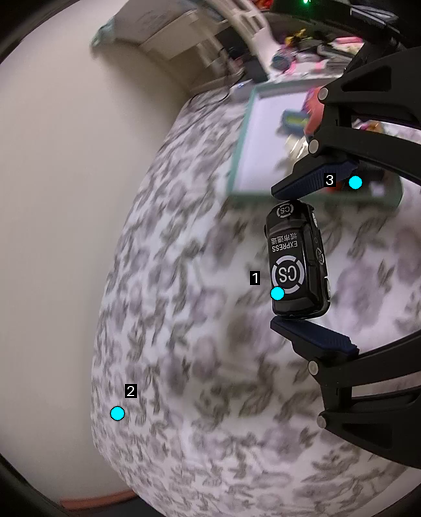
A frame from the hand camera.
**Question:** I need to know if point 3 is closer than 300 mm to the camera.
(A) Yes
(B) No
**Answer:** A

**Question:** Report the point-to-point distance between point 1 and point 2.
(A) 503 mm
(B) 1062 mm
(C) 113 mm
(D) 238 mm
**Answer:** A

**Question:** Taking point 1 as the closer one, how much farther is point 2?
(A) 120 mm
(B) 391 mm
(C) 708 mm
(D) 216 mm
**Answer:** D

